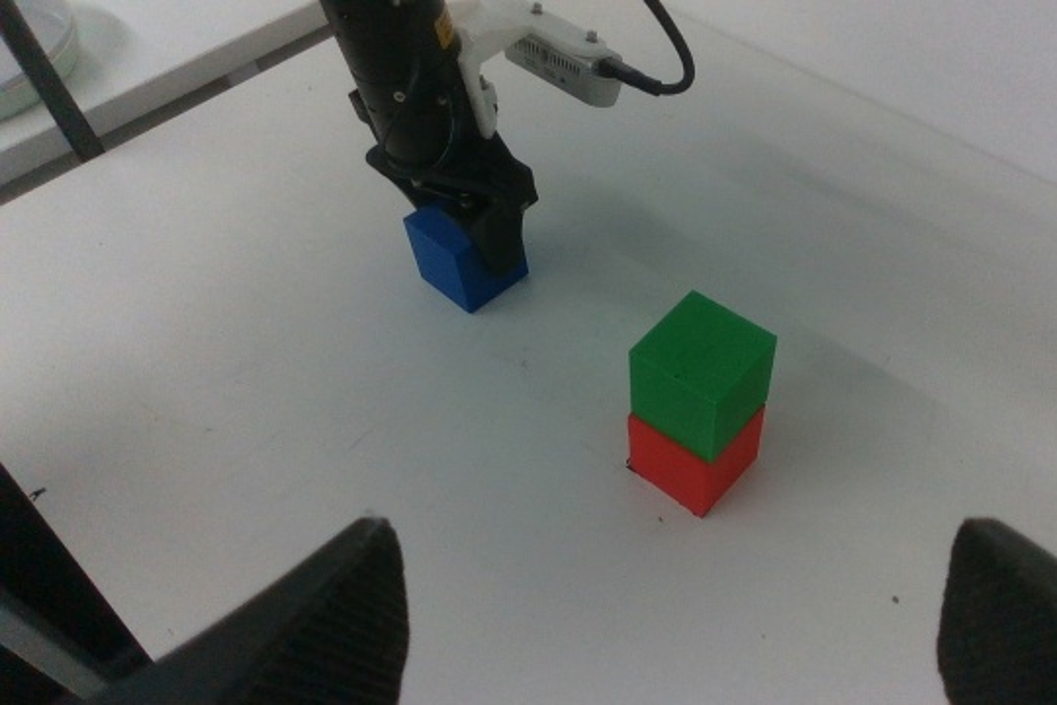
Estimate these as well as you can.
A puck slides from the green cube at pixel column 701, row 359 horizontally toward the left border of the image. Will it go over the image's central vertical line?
yes
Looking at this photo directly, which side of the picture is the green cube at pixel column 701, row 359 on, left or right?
right
